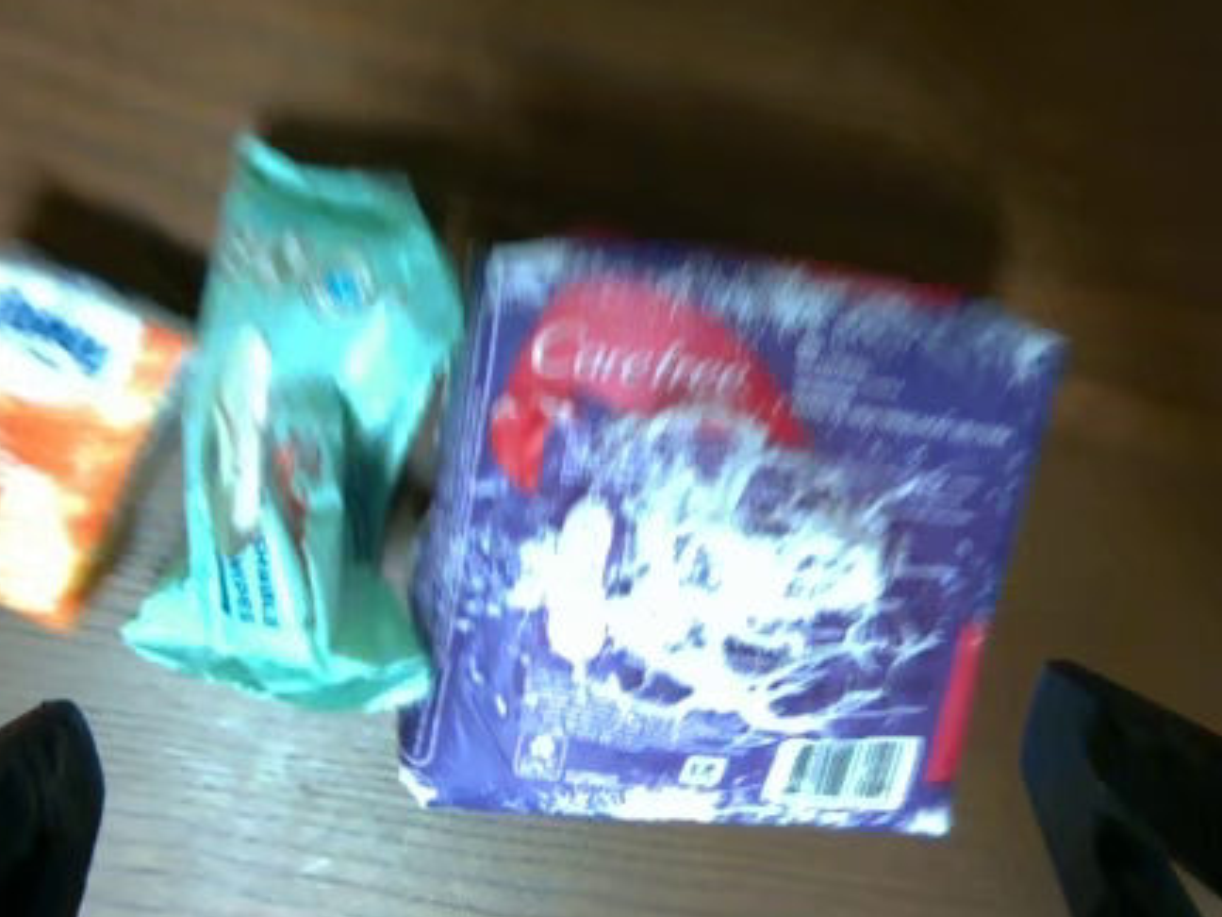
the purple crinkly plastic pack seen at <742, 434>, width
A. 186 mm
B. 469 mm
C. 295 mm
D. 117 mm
D. 117 mm
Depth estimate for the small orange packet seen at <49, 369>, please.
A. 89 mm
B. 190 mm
B. 190 mm
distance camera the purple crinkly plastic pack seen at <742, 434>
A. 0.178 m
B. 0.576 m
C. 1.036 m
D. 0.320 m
A. 0.178 m
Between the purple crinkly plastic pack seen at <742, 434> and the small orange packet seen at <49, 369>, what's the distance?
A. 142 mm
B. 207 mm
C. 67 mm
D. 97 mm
A. 142 mm
